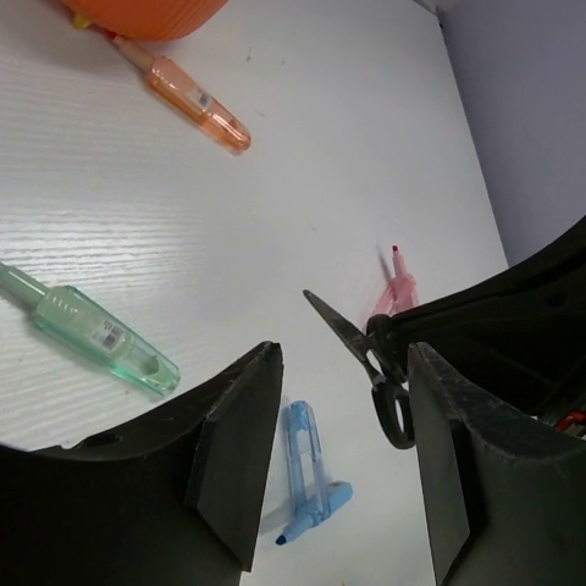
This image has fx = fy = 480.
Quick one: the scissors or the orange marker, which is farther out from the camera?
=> That's the orange marker.
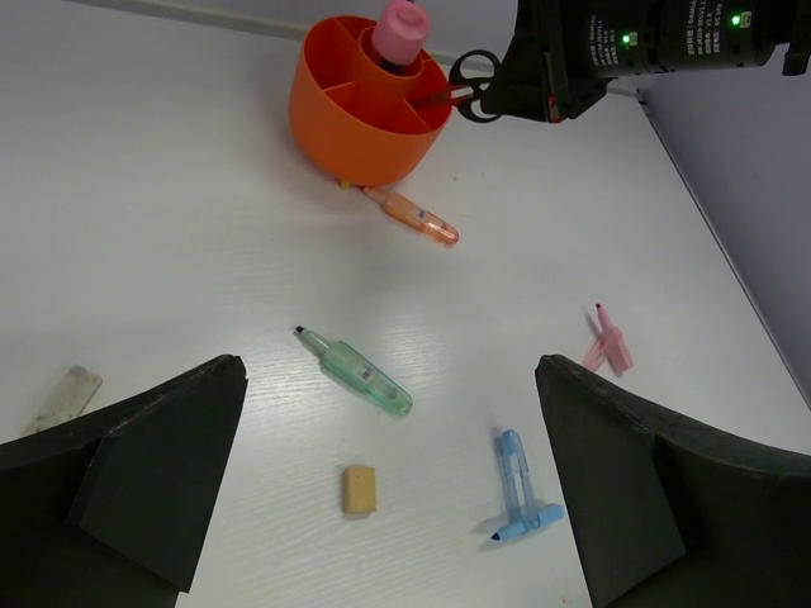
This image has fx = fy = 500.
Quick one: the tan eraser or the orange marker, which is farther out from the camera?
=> That's the orange marker.
